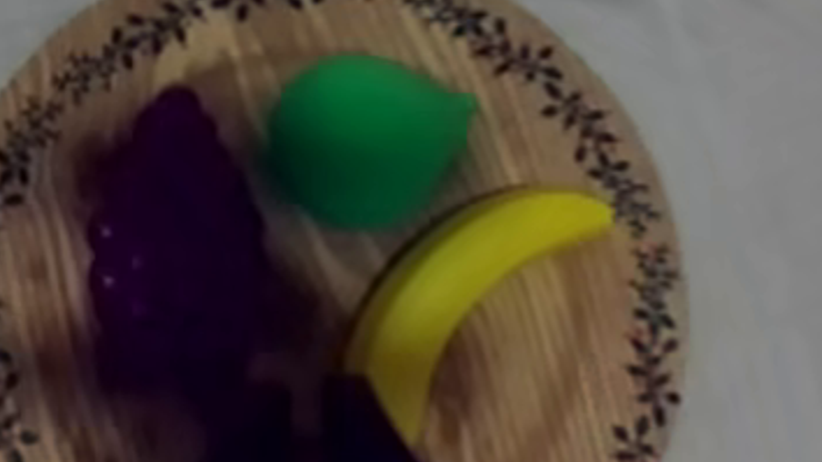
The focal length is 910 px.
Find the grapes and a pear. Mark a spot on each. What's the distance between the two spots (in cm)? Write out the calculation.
Grapes: pixel (172, 233), depth ≈ 30.1 cm
Pear: pixel (370, 135), depth ≈ 31.2 cm
Gap in the image plane ≈ 7.5 cm
Depth gap = 31.2 - 30.1 = 1.1 cm
Distance = √(gap in the image plane² + depth gap²) = √(7.5² + 1.1²) = 7.6 cm
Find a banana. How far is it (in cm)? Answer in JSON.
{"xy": [456, 296], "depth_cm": 32.3}
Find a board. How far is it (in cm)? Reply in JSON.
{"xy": [12, 203], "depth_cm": 33.2}
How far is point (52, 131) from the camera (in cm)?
34.1
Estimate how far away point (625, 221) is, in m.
0.365
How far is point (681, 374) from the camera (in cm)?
35.3
